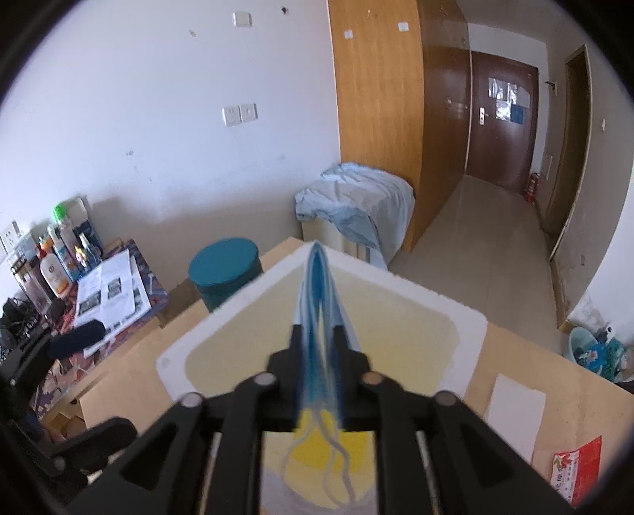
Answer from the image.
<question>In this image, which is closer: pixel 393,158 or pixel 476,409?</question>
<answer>Of pixel 393,158 and pixel 476,409, the camera is closer to pixel 476,409.</answer>
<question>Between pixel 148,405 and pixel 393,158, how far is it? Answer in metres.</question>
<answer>Measured in 3D, the distance from pixel 393,158 to pixel 148,405 is 1.577 meters.</answer>
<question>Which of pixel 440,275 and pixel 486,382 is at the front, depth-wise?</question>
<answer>For pixel 440,275 versus pixel 486,382, closer to the camera is pixel 486,382.</answer>
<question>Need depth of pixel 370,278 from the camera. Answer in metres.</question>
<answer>Pixel 370,278 lies at roughly 0.186 meters from the camera.</answer>
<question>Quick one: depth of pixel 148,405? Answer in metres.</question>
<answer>From where the picture was taken, pixel 148,405 is about 0.247 meters away.</answer>
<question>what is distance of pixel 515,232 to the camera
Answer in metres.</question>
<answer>Along the camera's viewing axis, pixel 515,232 is 1.789 meters out.</answer>
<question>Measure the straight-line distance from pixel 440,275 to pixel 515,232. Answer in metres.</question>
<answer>The straight-line distance between pixel 440,275 and pixel 515,232 is 1.261 meters.</answer>
